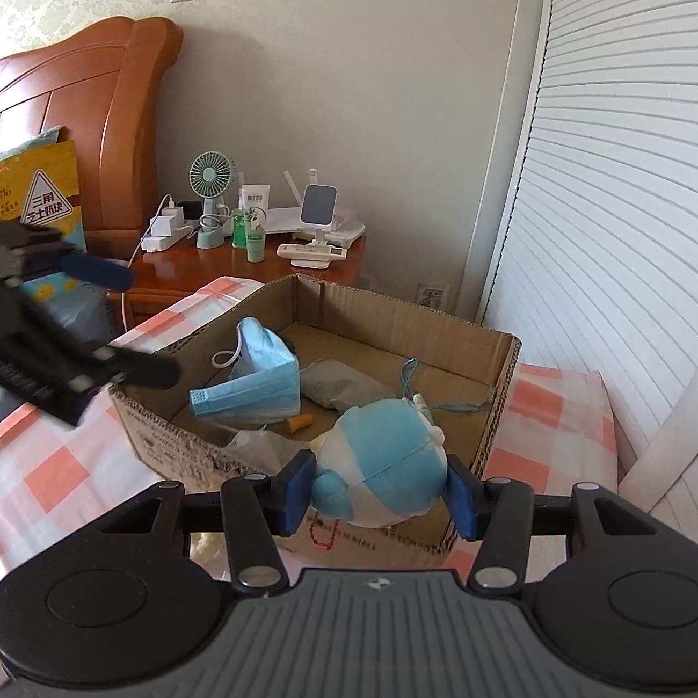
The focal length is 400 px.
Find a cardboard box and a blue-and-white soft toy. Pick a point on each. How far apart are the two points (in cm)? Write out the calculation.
Cardboard box: at (366, 331), depth ≈ 43.2 cm
Blue-and-white soft toy: at (382, 456), depth ≈ 11.3 cm
Difference in the image plane ≈ 6.7 cm
Depth difference = 43.2 - 11.3 = 31.9 cm
Total distance = √(difference in the image plane² + depth difference²) = √(6.7² + 31.9²) = 32.6 cm
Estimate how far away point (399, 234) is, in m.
1.002
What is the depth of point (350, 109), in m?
0.806
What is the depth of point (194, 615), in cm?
4.4
